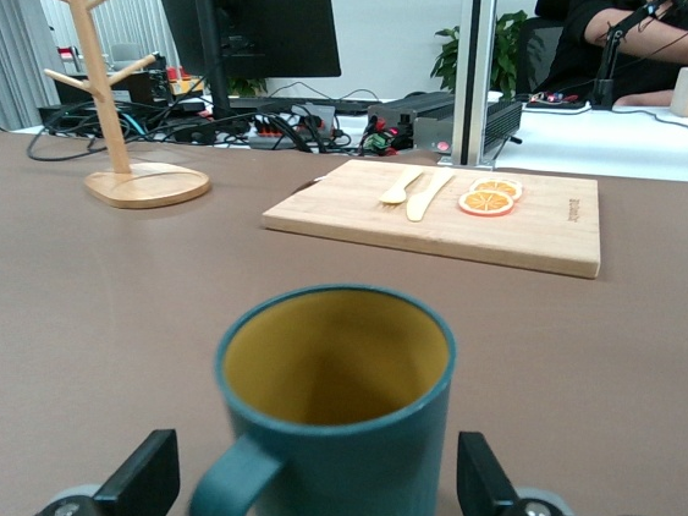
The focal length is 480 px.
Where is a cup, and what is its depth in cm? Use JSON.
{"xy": [334, 374], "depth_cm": 21.4}
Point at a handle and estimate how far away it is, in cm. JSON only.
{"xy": [230, 487], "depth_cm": 13.1}
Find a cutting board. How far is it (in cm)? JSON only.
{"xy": [548, 234], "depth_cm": 43.7}
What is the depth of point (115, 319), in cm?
36.4
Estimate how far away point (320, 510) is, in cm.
14.5
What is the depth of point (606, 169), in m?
0.698
